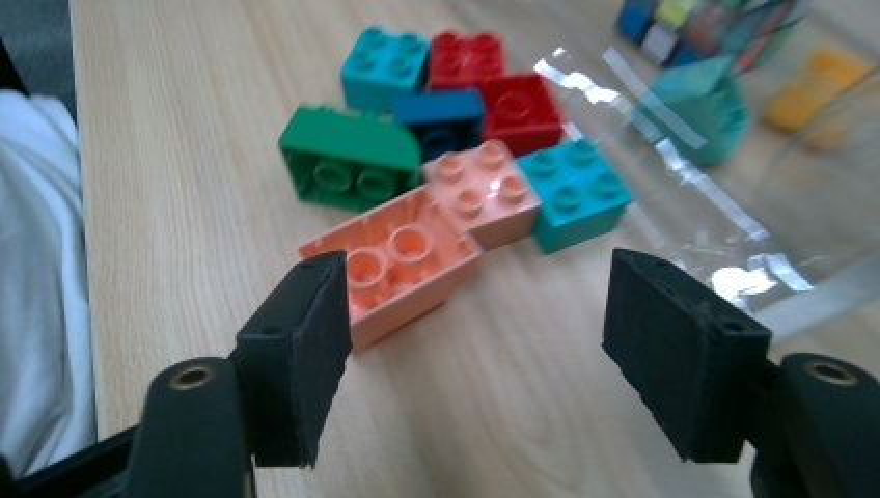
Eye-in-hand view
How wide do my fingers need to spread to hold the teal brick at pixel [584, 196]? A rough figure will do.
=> It's about 0.03 metres across.
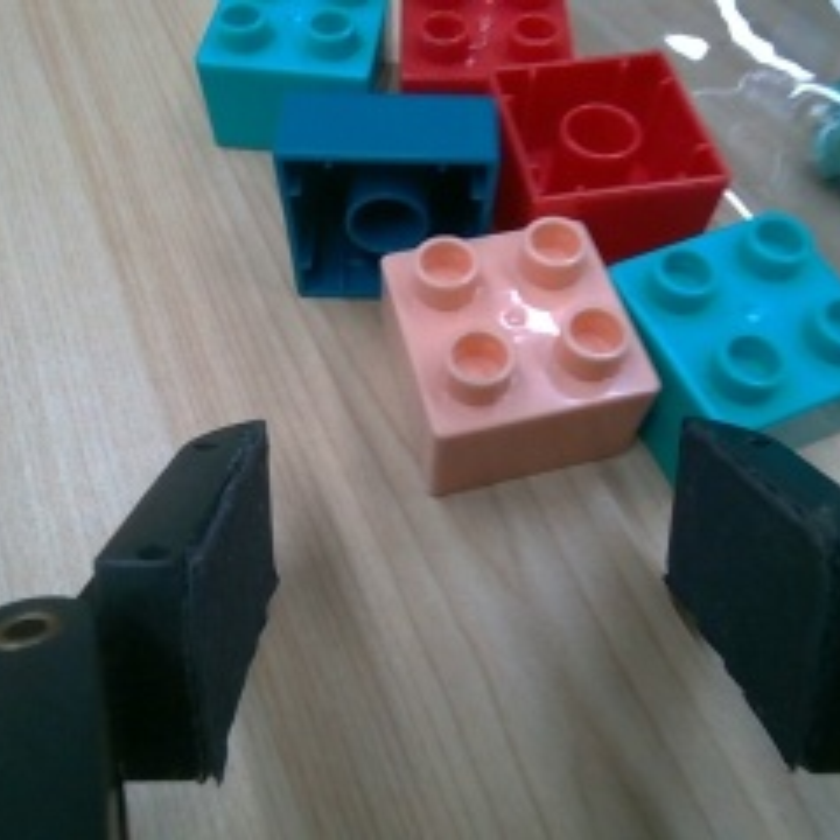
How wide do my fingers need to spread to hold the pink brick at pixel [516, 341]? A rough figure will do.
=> It's about 0.03 metres across.
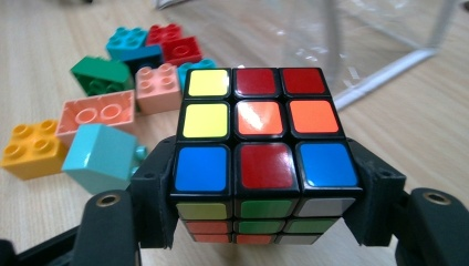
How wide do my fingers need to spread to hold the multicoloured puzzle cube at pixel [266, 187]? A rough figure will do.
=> It's about 0.05 metres across.
